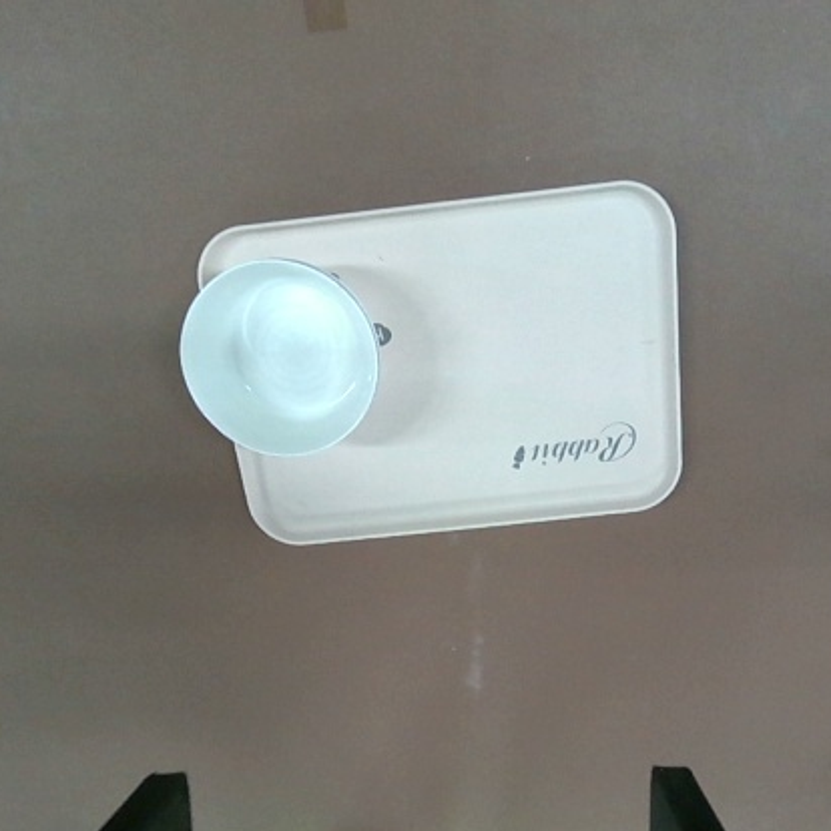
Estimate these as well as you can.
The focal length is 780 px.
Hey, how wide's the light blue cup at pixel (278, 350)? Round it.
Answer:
Around 5 inches.
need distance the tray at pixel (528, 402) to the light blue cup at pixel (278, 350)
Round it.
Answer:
Around 7 inches.
